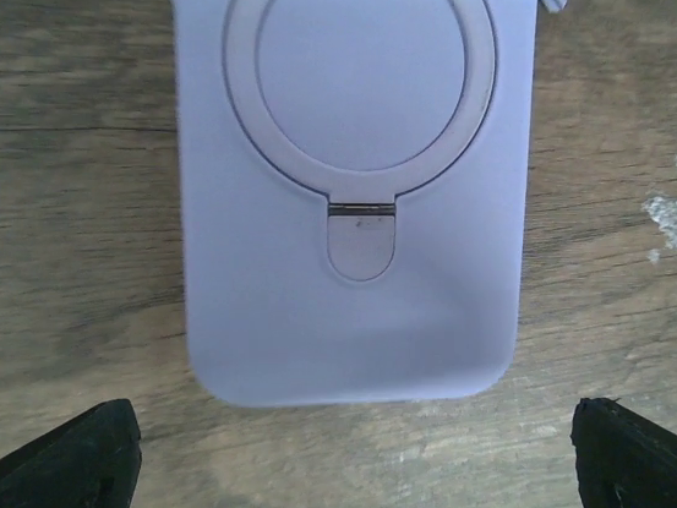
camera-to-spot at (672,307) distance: 12.7 centimetres
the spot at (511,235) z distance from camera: 10.7 centimetres
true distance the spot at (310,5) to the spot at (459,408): 10.3 centimetres
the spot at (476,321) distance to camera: 11.0 centimetres
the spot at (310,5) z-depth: 9.6 centimetres
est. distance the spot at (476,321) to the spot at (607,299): 4.3 centimetres
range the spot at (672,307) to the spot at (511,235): 5.9 centimetres
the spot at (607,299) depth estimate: 12.5 centimetres
